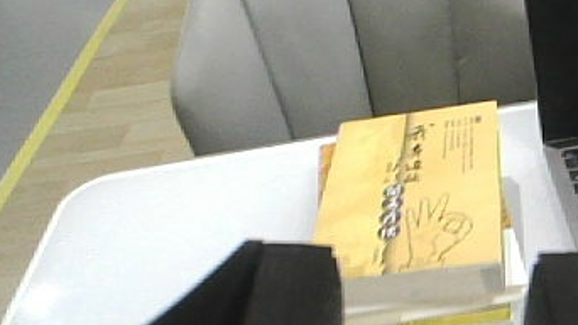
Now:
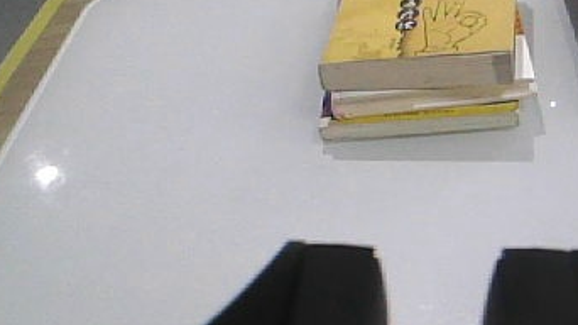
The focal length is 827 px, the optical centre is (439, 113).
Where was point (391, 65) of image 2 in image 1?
[375, 281]
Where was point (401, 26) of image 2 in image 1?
[384, 233]
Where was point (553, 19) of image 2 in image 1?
[540, 196]
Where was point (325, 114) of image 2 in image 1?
out of view
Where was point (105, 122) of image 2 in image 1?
out of view
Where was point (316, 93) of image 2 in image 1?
hidden
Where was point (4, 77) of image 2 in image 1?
out of view
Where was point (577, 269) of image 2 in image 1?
on the gripper
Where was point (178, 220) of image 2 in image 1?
out of view
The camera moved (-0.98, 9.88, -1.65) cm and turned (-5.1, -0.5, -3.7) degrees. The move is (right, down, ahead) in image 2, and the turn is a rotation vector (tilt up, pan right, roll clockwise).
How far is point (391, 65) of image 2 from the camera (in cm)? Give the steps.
Match in image 1: (375, 281)
Lens distortion: small
Without the rotation = (375, 281) rotated by (5.1, 0.5, 3.7) degrees = (375, 201)
Parallax in y = 201 - 65 = 136 px
Pixels from centre = 201 - 113 = 88 px
Depth = (focal length * move down - pixels from centre * move ahead) / parallax = (827 * 9.88 - 88 * (-1.65)) / 136 = (8170.76 - (-145.2)) / 136 = 8315.96 / 136 = 61.1 cm
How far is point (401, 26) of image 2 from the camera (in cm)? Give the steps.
Match in image 1: (384, 233)
Lens distortion: small
Without the rotation = (384, 233) rotated by (5.1, 0.5, 3.7) degrees = (386, 155)
Parallax in y = 155 - 26 = 129 px
Pixels from centre = 155 - 113 = 42 px
Depth = (focal length * move down - pixels from centre * move ahead) / parallax = (827 * 9.88 - 42 * (-1.65)) / 129 = (8170.76 - (-69.3)) / 129 = 8240.06 / 129 = 63.9 cm
